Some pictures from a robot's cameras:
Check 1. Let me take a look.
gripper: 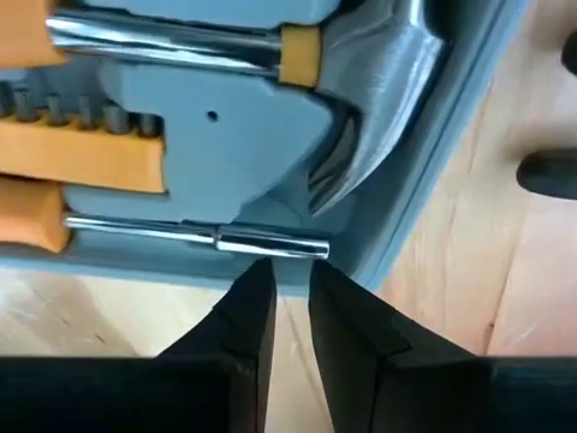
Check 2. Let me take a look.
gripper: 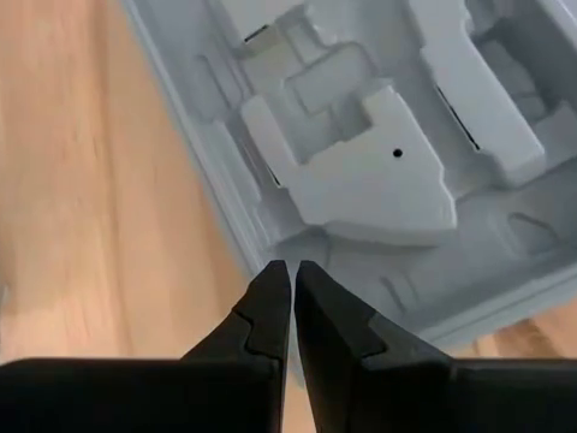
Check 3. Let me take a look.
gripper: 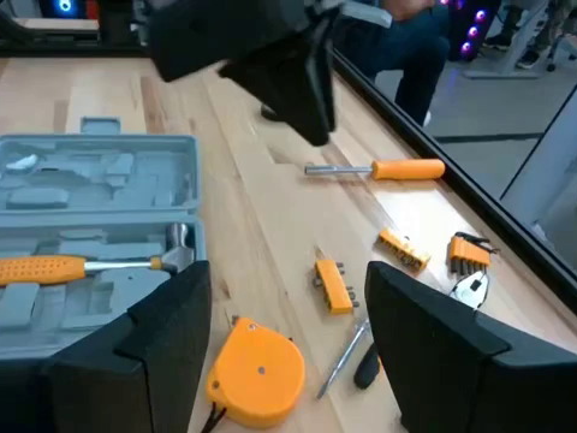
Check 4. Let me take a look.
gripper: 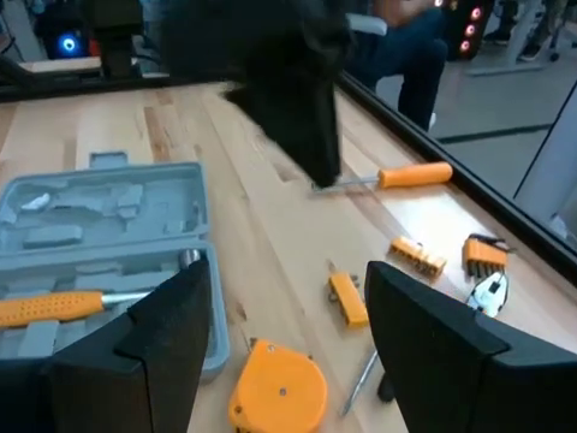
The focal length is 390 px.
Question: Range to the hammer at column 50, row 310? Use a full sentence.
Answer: Relative to the camera, the hammer at column 50, row 310 sits at a depth of 27.7 cm.

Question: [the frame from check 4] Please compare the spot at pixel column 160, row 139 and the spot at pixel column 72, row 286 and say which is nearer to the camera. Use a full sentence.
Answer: Looking at the spot at pixel column 160, row 139 and the spot at pixel column 72, row 286, what sits nearer the lens is the spot at pixel column 72, row 286.

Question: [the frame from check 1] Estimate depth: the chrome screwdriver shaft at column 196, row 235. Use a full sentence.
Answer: The estimated depth of the chrome screwdriver shaft at column 196, row 235 from the camera is 11.8 cm.

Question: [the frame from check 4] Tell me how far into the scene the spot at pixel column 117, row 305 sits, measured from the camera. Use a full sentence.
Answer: Looking through the camera, the spot at pixel column 117, row 305 is about 29.1 cm away.

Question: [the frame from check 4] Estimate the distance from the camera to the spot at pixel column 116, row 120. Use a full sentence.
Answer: From where the picture was taken, the spot at pixel column 116, row 120 is about 55.1 cm away.

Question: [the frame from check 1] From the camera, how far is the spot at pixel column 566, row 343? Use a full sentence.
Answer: The spot at pixel column 566, row 343 sits 20.1 cm from the camera.

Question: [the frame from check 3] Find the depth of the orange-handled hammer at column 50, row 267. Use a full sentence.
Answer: Looking through the camera, the orange-handled hammer at column 50, row 267 is about 27.5 cm away.

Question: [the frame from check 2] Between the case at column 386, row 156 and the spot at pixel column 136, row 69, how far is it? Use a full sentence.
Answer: From the spot at pixel column 136, row 69 to the case at column 386, row 156 it is 11.3 cm.

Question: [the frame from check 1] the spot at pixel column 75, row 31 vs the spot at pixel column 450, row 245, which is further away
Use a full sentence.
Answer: Depth comparison of the spot at pixel column 75, row 31 and the spot at pixel column 450, row 245: the farther is the spot at pixel column 450, row 245.

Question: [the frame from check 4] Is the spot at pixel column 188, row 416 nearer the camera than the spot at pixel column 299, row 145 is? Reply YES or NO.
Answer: YES

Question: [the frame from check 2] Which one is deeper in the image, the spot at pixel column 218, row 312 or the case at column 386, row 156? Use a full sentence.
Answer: When the case at column 386, row 156 and the spot at pixel column 218, row 312 are compared by camera distance, the farther is the spot at pixel column 218, row 312.

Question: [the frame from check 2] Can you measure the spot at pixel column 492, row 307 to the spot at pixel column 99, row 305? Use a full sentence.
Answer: As the crow flies, the spot at pixel column 492, row 307 to the spot at pixel column 99, row 305 is 14.4 cm.

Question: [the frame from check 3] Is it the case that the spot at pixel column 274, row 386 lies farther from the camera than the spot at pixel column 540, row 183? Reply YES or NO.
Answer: NO

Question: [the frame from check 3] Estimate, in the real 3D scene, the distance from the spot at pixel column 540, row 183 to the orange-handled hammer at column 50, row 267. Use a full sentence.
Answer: A string stretched from the spot at pixel column 540, row 183 to the orange-handled hammer at column 50, row 267 would measure 162.6 cm.

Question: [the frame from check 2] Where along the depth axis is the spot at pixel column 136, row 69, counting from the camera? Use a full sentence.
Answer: The range from the camera to the spot at pixel column 136, row 69 is 16.5 cm.

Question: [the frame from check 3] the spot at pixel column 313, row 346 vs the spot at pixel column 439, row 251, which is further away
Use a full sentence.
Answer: Checking the spot at pixel column 313, row 346 against the spot at pixel column 439, row 251, the farther from the camera turns out to be the spot at pixel column 439, row 251.

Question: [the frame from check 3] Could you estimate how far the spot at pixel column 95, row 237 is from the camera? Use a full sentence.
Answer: The spot at pixel column 95, row 237 is at a depth of 30.8 cm.

